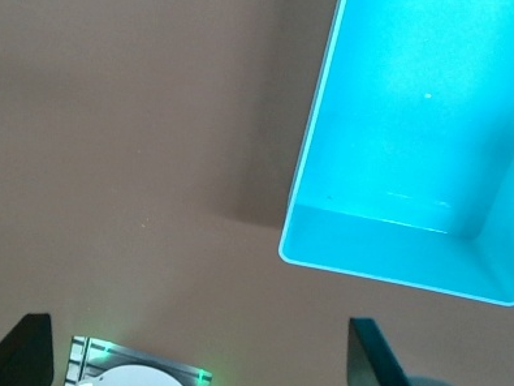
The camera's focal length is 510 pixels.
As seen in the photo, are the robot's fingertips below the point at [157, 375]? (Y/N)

N

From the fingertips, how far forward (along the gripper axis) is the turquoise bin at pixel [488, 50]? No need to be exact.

34 centimetres

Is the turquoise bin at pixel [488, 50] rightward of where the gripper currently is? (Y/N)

Y

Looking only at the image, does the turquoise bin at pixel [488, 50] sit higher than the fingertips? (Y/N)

Y

